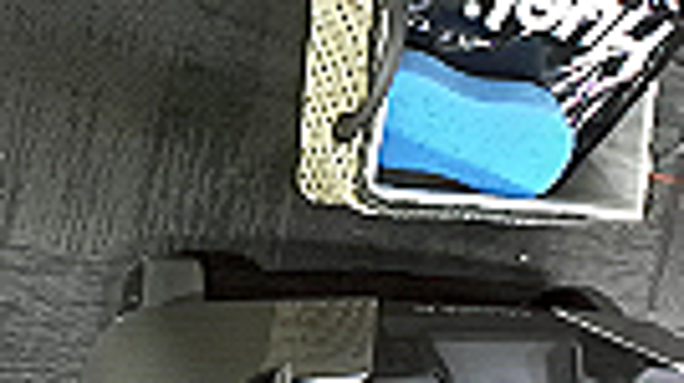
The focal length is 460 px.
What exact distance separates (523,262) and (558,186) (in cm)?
18.9

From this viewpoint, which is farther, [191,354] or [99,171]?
[99,171]

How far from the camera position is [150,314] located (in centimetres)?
33.6

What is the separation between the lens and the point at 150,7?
473mm

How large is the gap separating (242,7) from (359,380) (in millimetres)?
408

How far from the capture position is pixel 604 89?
0.483 meters

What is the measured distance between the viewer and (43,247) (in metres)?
0.451

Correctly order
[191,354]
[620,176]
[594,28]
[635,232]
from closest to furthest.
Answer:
[191,354]
[594,28]
[620,176]
[635,232]

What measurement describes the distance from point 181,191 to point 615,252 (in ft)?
2.403

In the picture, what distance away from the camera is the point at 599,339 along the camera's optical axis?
1.536 ft

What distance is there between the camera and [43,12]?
17.22 inches

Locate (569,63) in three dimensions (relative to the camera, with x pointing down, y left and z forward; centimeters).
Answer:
(-13.3, -23.6, 47.3)

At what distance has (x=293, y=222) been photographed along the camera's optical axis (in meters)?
0.555

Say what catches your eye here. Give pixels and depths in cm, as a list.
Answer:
- basket (334, 84): 46.8 cm
- dark grey carpeted floor (104, 99): 46.3 cm

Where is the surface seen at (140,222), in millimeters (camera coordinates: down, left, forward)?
(33, 213, 484)

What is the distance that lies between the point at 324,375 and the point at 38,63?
395mm

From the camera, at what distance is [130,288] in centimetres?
45.1

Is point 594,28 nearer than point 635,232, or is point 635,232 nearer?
point 594,28
